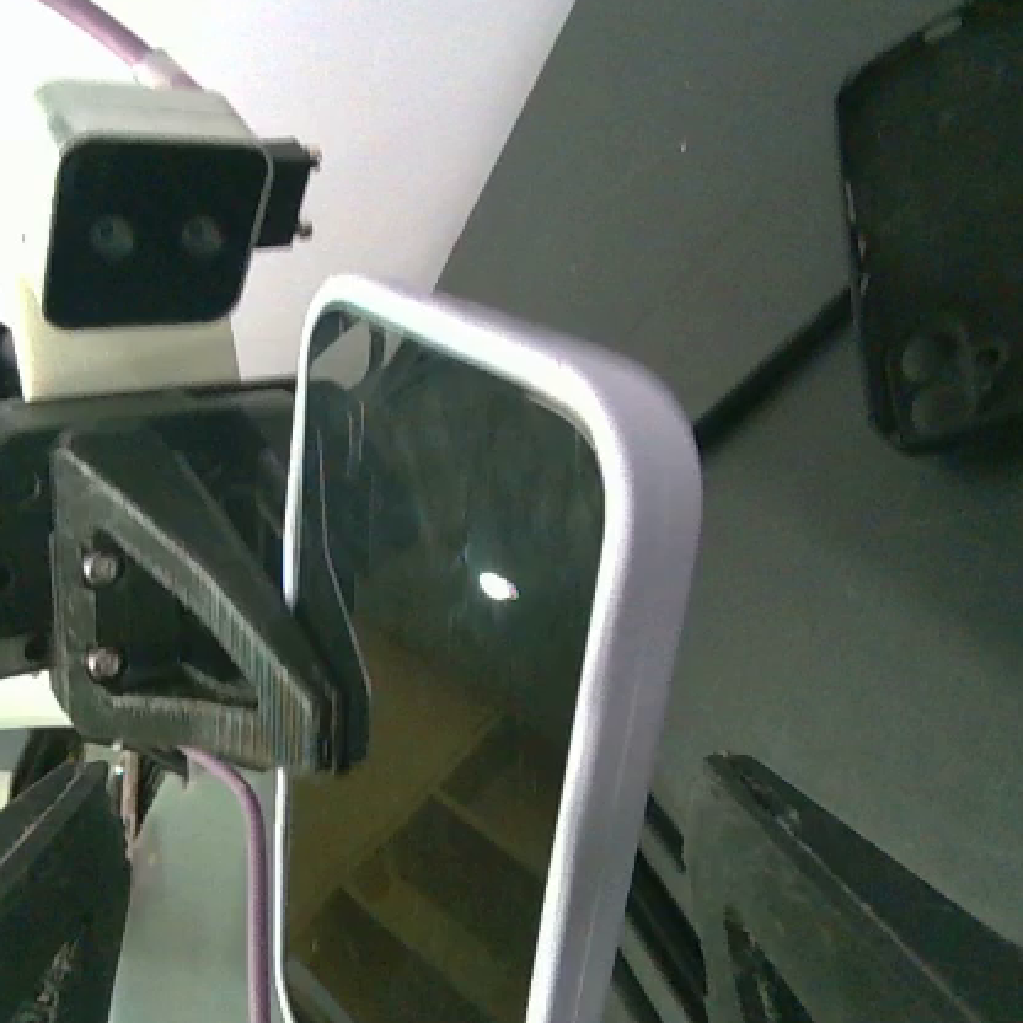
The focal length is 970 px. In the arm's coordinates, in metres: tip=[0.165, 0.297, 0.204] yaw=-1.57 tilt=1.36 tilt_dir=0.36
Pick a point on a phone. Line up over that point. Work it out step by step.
Phone: at (1009, 286)
Going straight down, the gripper lands at: (569, 846)
Gap right in the image ≈ 0.024 m
Gap up in the image ≈ 0.180 m
Image right, in the arm's axes = (cos(yaw), sin(yaw)) = (cos(-1.57), sin(-1.57)) = (0.001, -1.000)
Image up, in the arm's axes = (-sin(yaw), cos(yaw)) = (1.000, 0.001)
Move = gap right · image right + gap up · image up = 0.024 · (0.001, -1.000) + 0.180 · (1.000, 0.001) = (0.180, -0.024) m
Goal = tip + move = (0.165, 0.297) + (0.180, -0.024) = (0.345, 0.273) m
Distance to move = √(0.180² + (-0.024)²) = 0.182 m
Lined up already (within 0.02 m)? 0.182 ≥ 0.02, so no
